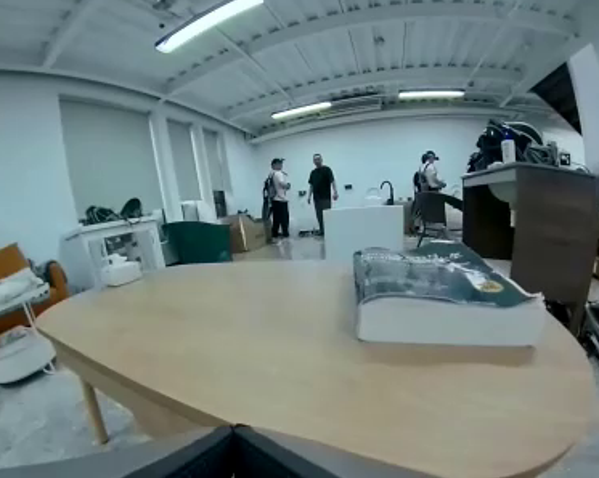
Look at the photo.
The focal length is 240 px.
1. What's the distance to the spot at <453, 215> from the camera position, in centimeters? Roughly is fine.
The spot at <453, 215> appears at a camera distance of 204 cm.
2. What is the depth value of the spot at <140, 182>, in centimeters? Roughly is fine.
In this image, the depth of the spot at <140, 182> is roughly 309 cm.
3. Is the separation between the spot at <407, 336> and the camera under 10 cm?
no
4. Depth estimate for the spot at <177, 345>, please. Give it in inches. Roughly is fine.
The z-distance from the camera to the spot at <177, 345> is 9 in.
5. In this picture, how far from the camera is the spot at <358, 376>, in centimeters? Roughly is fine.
Along the camera's viewing axis, the spot at <358, 376> is 17 cm out.
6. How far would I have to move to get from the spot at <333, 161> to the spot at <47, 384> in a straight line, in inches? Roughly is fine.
Between the spot at <333, 161> and the spot at <47, 384>, the distance is 226 in.
